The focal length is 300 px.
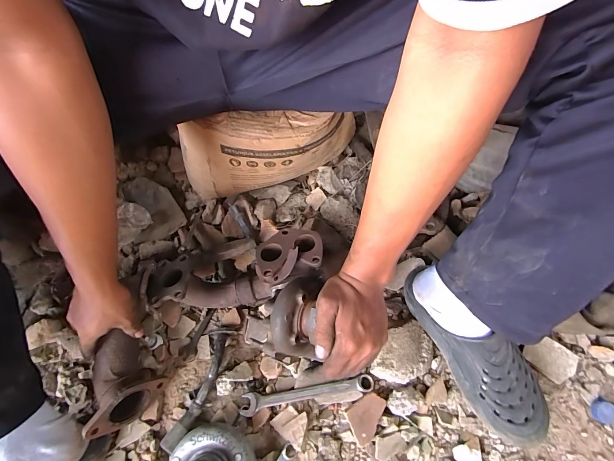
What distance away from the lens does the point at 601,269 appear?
0.921 feet

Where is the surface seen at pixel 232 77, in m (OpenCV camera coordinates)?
(-0.081, -0.166, 0.326)

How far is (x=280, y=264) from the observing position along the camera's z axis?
0.47 meters

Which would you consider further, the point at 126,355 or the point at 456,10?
the point at 126,355

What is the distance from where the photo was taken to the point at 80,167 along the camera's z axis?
11.66 inches

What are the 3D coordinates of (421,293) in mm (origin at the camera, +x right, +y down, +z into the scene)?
(182, 100, 478)

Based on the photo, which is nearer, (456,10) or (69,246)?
(456,10)

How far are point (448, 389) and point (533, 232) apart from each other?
0.28m

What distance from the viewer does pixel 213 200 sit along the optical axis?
617 millimetres

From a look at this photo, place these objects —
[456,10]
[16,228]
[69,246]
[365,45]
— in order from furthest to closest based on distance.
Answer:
1. [16,228]
2. [69,246]
3. [365,45]
4. [456,10]

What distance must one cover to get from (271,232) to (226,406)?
29.9 cm

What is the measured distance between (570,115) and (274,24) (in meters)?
0.25

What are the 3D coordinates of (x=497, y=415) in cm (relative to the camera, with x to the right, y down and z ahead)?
(25.4, 24.6, 40.1)

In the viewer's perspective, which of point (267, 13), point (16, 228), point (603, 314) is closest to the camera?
point (267, 13)

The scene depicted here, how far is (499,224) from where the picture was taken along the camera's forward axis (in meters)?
0.33

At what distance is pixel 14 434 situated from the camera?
374 millimetres

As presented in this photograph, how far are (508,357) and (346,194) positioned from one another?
0.38m

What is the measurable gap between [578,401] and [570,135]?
0.44 m

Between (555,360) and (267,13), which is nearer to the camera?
(267,13)

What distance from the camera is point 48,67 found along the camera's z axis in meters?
0.25

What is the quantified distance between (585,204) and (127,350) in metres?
0.61

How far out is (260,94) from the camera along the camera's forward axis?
1.143 ft

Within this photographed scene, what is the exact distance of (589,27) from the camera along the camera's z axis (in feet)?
0.64
